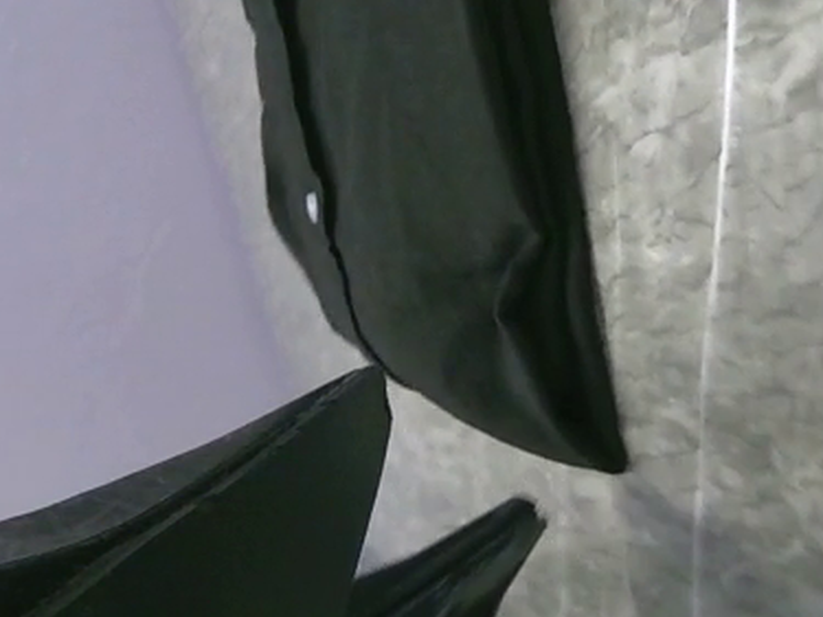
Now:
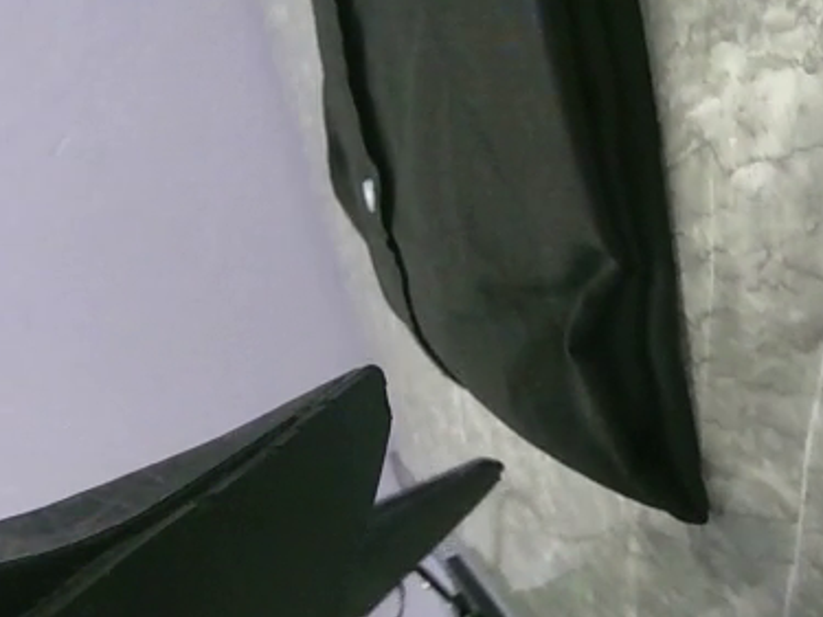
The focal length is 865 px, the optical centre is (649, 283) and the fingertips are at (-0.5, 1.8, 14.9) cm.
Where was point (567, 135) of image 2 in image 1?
[495, 123]
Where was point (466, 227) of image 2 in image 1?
[404, 223]
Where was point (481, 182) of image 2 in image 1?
[418, 179]
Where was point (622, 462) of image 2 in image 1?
[550, 424]
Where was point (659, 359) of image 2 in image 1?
[578, 322]
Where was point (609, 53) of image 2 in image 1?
[527, 55]
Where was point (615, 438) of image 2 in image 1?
[543, 400]
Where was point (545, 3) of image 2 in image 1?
[475, 11]
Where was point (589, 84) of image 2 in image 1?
[512, 80]
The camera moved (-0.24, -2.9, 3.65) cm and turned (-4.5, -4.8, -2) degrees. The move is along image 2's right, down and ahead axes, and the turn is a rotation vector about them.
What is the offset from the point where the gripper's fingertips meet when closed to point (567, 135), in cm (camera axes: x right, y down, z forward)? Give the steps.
In image 1: (495, 123)
Lens distortion: small
Without the rotation = (495, 123) rotated by (4.5, 4.8, 2) degrees = (574, 50)
Shift in y = 50 - 135 = -85 px
Pixels from centre = 50 - 283 = -233 px
Depth = (focal length · move down - pixels from centre · move ahead) / shift = (865 · (-2.9) - (-233) · 3.65) / (-85) = (-2508.5 - (-850.45)) / (-85) = -1658.05 / (-85) = 19.5 cm
Right of the camera = (x - centre x) · depth / focal length = (567 - 649) · 19.5 / 865 = -1.8 cm
Down from the camera = (y - centre y) · depth / focal length = (135 - 283) · 19.5 / 865 = -3.3 cm
Offset = (right, down, depth) - fingertips = (-1.8, -3.3, 19.5) - (-0.5, 1.8, 14.9) = (-1.3, -5.1, 4.6) cm
Between the fingers? no
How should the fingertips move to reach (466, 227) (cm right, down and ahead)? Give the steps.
In image 1: (404, 223)
Lens distortion: small
Without the rotation = (404, 223) rotated by (4.5, 4.8, 2) degrees = (482, 149)
Shift in y = 149 - 227 = -78 px
Pixels from centre = 149 - 283 = -134 px
Depth = (focal length · move down - pixels from centre · move ahead) / shift = (865 · (-2.9) - (-134) · 3.65) / (-78) = (-2508.5 - (-489.1)) / (-78) = -2019.4 / (-78) = 25.9 cm
Right of the camera = (x - centre x) · depth / focal length = (466 - 649) · 25.9 / 865 = -5.5 cm
Down from the camera = (y - centre y) · depth / focal length = (227 - 283) · 25.9 / 865 = -1.7 cm
Offset = (right, down, depth) - fingertips = (-5.5, -1.7, 25.9) - (-0.5, 1.8, 14.9) = (-5.0, -3.5, 11.0) cm
Between the fingers? no
